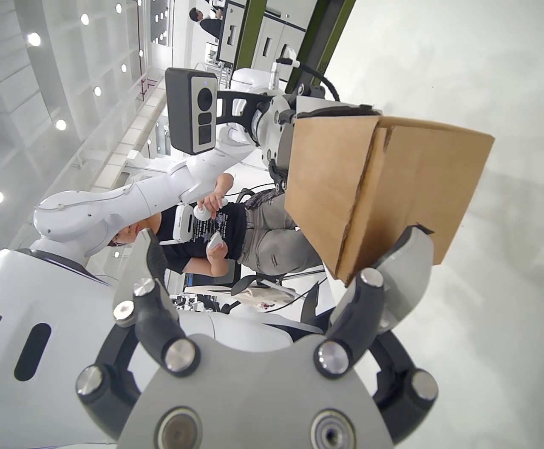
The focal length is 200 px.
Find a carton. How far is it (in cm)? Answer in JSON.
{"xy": [383, 183], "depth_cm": 8.5}
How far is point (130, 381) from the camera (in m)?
0.064
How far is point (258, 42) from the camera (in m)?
1.376
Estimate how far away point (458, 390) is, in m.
0.160
